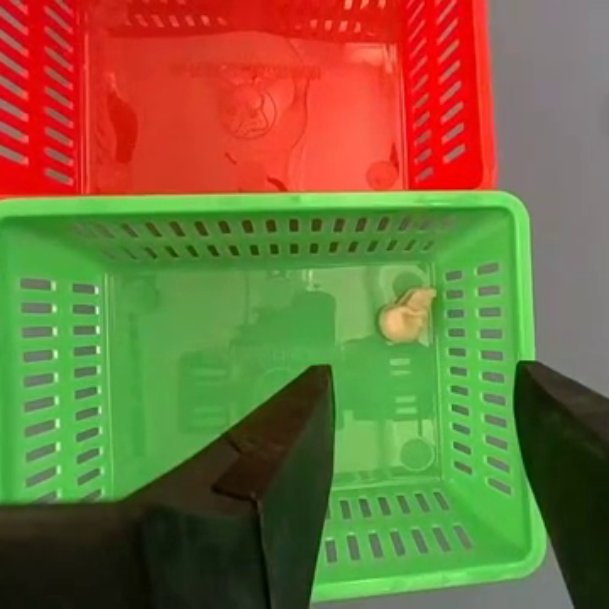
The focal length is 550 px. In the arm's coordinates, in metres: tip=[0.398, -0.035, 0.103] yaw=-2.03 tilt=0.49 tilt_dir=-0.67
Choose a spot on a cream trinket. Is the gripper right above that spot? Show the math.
Cream trinket: pixel (406, 317)
Where the gripper would land: (365, 385)
Error right in the image ≈ 0.013 m
Error up in the image ≈ 0.025 m
Image right, in the arm's axes = (cos(yaw), sin(yaw)) = (cos(-2.03), sin(-2.03)) = (-0.443, -0.896)
Image up, in the arm's axes = (-sin(yaw), cos(yaw)) = (0.896, -0.443)
Move = error right × image right + error up × image up = 0.013 × (-0.443, -0.896) + 0.025 × (0.896, -0.443) = (0.017, -0.023) m
Target = tip + move = (0.398, -0.035) + (0.017, -0.023) = (0.415, -0.058) m
Distance to move = √(0.017² + (-0.023)²) = 0.029 m
Lined up (within 0.02 m)? 0.029 ≥ 0.02, so no
